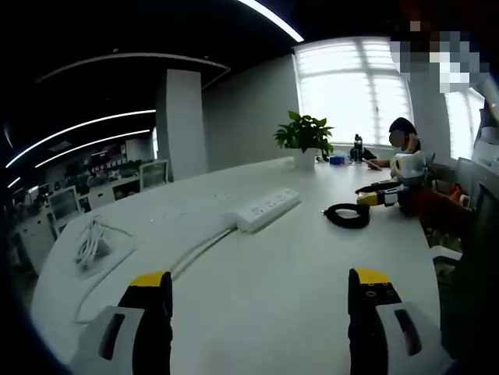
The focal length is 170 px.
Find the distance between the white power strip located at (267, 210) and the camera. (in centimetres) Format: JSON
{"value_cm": 33.4}
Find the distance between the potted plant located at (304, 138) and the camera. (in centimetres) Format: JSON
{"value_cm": 87.2}
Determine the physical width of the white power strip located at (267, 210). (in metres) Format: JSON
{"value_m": 0.052}
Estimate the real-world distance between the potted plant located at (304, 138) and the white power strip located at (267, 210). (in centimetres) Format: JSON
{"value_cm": 69.2}
